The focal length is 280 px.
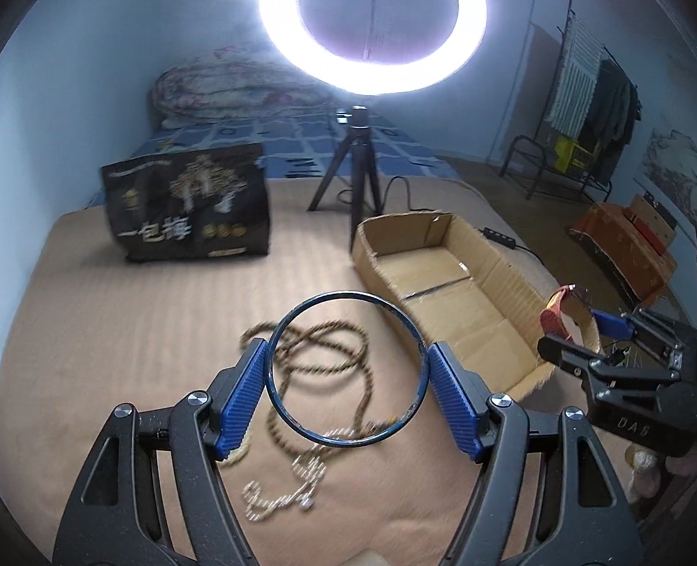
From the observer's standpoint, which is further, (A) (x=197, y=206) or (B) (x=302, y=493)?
(A) (x=197, y=206)

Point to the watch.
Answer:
[563, 311]

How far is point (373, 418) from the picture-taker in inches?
9.04

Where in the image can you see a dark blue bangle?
(278, 339)

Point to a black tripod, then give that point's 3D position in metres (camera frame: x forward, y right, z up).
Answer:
(359, 170), at (0.335, 0.014, 0.145)

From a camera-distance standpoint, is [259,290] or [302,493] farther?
[259,290]

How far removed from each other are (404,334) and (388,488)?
0.154 meters

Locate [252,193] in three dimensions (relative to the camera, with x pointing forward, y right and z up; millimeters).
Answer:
(298, -112, 105)

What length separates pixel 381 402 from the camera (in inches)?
9.49

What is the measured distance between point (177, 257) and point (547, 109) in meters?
2.035

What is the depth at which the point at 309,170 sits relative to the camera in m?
0.576

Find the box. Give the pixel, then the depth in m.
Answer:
[502,264], 0.323 m

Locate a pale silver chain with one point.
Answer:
(310, 472)

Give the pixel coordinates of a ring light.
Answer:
[373, 40]

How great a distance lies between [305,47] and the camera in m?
0.217

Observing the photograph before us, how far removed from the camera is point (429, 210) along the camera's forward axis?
49.0cm

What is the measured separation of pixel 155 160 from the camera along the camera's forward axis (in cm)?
24.0

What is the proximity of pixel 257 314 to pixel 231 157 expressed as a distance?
18.0 cm

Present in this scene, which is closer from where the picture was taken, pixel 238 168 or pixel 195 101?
pixel 238 168

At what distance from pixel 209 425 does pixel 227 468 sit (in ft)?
0.576

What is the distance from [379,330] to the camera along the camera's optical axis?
0.977ft

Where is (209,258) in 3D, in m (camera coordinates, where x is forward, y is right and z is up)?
(0.339, -0.188, 0.032)

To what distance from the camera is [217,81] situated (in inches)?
27.75
